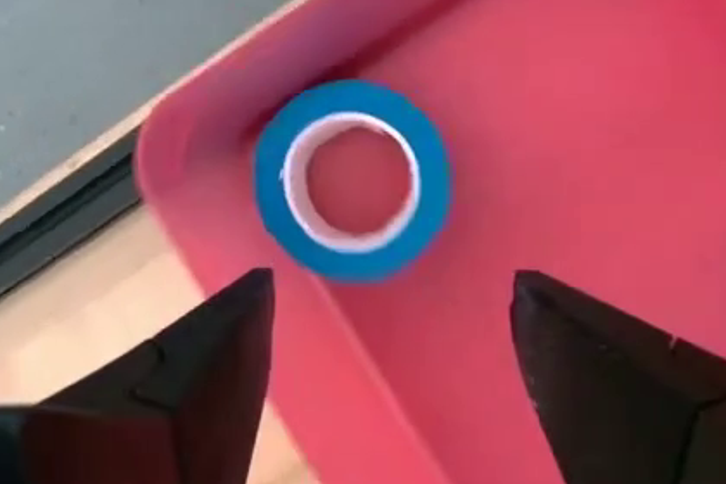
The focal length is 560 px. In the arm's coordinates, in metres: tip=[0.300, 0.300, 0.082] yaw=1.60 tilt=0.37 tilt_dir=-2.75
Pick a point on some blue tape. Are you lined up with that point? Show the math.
Blue tape: at (351, 182)
Where the gripper would land: (397, 252)
Gap right in the image ≈ -0.015 m
Gap up in the image ≈ 0.021 m
Image right, in the arm's axes = (cos(yaw), sin(yaw)) = (cos(1.60), sin(1.60)) = (-0.029, 1.000)
Image up, in the arm's axes = (-sin(yaw), cos(yaw)) = (-1.000, -0.029)
Move = gap right * image right + gap up * image up = -0.015 * (-0.029, 1.000) + 0.021 * (-1.000, -0.029) = (-0.021, -0.016) m
Target = tip + move = (0.300, 0.300) + (-0.021, -0.016) = (0.279, 0.284) m
Distance to move = sqrt((-0.021)^2 + (-0.016)^2) = 0.026 m
Lined up (within 0.02 m)? 0.026 >= 0.02, so no
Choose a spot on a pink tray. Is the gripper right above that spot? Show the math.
Pink tray: at (643, 184)
Where the gripper would land: (397, 252)
Gap right in the image ≈ 0.076 m
Gap up in the image ≈ 0.020 m
Image right, in the arm's axes = (cos(yaw), sin(yaw)) = (cos(1.60), sin(1.60)) = (-0.029, 1.000)
Image up, in the arm's axes = (-sin(yaw), cos(yaw)) = (-1.000, -0.029)
Move = gap right * image right + gap up * image up = 0.076 * (-0.029, 1.000) + 0.020 * (-1.000, -0.029) = (-0.022, 0.075) m
Target = tip + move = (0.300, 0.300) + (-0.022, 0.075) = (0.278, 0.375) m
Distance to move = sqrt((-0.022)^2 + 0.075^2) = 0.078 m
Lined up (within 0.02 m)? 0.078 >= 0.02, so no
